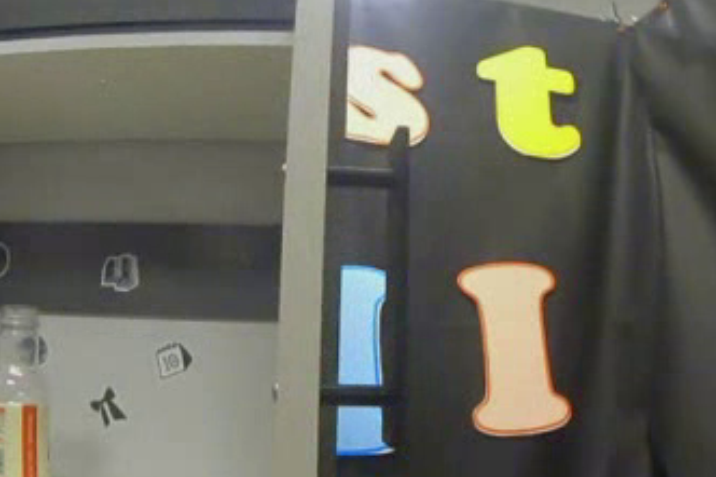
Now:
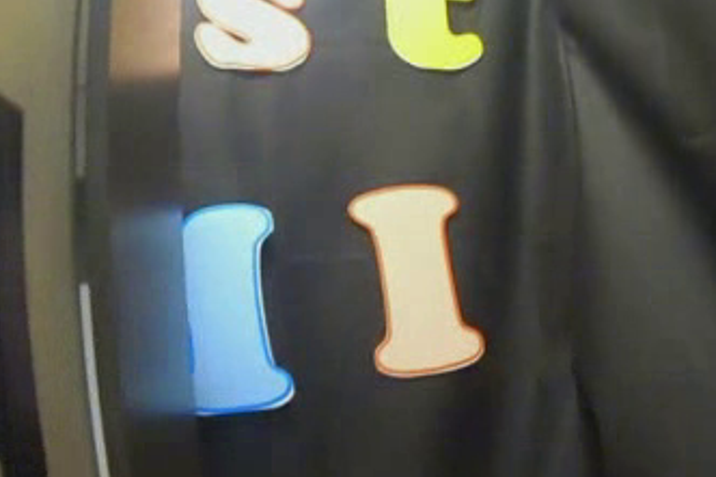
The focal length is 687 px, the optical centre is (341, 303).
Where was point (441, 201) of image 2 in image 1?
[539, 279]
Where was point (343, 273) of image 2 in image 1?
[449, 337]
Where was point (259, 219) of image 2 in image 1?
[378, 281]
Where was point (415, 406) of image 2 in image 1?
[506, 462]
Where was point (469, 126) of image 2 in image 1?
[565, 211]
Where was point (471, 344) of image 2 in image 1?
[559, 409]
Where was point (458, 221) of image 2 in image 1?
[553, 297]
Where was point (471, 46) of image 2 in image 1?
[570, 137]
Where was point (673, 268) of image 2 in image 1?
out of view
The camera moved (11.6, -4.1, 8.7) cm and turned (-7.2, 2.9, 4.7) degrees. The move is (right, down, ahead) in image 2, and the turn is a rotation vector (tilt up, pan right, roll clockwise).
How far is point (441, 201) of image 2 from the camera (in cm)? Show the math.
Same point in image 1: (539, 279)
Lens distortion: too large to triangulate
Depth ≈ 104.0 cm
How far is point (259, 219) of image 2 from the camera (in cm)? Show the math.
Same point in image 1: (378, 281)
Lens distortion: too large to triangulate
Depth ≈ 89.2 cm
